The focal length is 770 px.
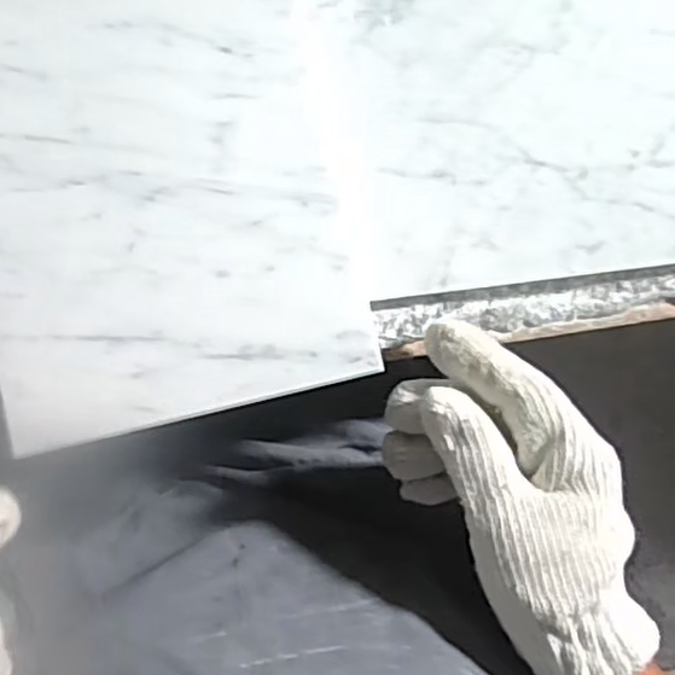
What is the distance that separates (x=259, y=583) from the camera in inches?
13.72

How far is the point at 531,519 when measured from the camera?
0.309 metres

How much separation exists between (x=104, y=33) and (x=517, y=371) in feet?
0.713

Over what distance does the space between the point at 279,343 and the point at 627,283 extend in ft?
0.571

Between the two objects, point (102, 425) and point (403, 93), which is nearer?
point (102, 425)

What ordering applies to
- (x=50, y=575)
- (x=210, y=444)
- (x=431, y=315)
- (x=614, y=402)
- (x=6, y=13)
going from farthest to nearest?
(x=614, y=402), (x=210, y=444), (x=50, y=575), (x=431, y=315), (x=6, y=13)

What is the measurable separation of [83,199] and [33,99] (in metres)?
0.045

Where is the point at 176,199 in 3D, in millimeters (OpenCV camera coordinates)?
(-64, -55, 298)

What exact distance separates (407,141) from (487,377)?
107mm

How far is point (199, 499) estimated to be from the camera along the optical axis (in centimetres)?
41.1

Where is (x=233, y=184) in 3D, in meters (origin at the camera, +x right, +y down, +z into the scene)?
(-0.042, -0.062, 0.301)

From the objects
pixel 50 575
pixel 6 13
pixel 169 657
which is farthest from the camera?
pixel 50 575

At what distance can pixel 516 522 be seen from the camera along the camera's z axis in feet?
1.016

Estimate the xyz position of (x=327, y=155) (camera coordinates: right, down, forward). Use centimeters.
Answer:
(-0.4, -7.5, 31.0)

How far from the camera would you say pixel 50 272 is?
0.292 meters

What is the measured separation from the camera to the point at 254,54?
0.302m

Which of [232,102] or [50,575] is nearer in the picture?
[232,102]

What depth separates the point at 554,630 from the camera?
0.306 metres

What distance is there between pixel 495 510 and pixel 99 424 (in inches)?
6.27

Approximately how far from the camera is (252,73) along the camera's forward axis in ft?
0.989

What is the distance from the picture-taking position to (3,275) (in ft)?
0.949

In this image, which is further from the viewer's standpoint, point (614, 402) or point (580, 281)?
point (614, 402)

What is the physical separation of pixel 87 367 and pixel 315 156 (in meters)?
0.125
